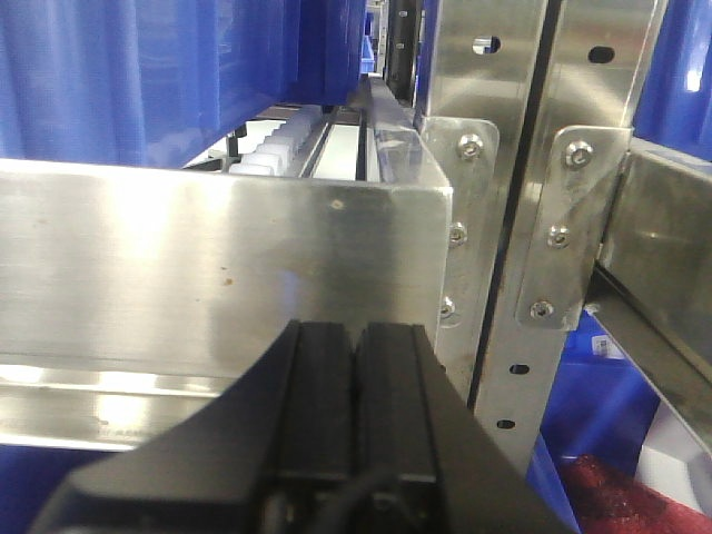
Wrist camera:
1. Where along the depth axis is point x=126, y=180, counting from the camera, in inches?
6.2
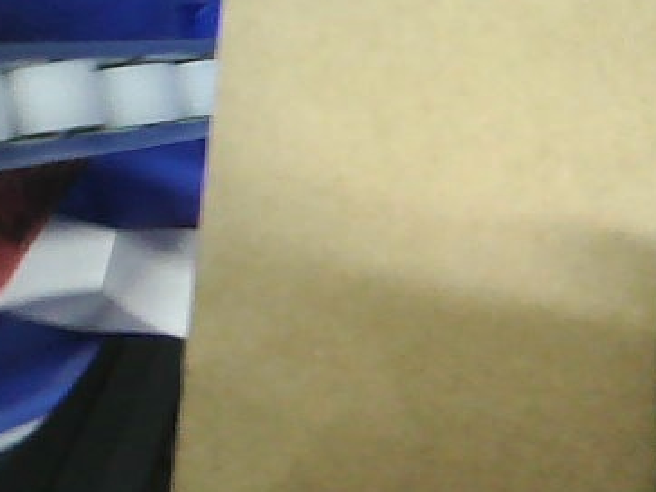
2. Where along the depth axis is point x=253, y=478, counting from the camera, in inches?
3.8
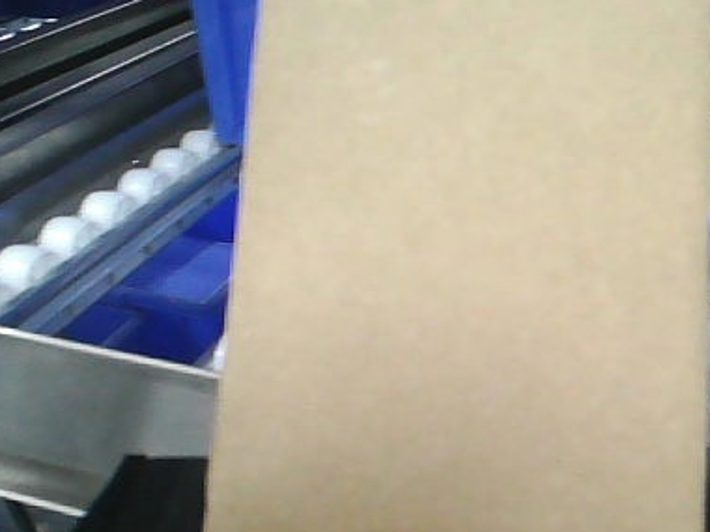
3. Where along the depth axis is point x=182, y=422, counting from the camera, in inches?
15.2
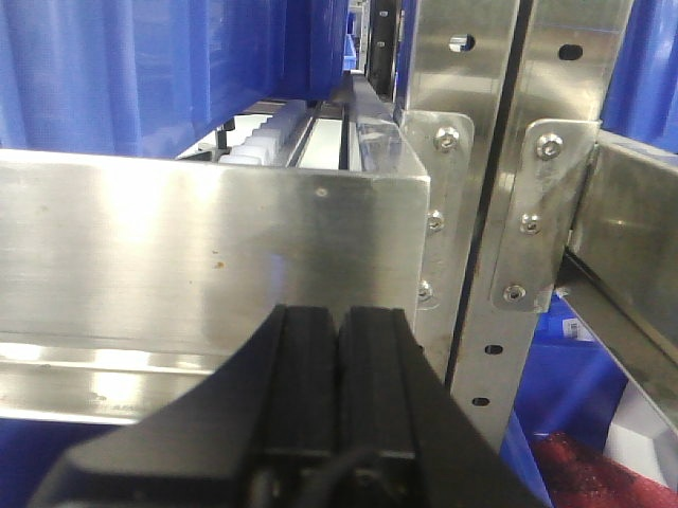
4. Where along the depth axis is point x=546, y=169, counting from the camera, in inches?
11.5
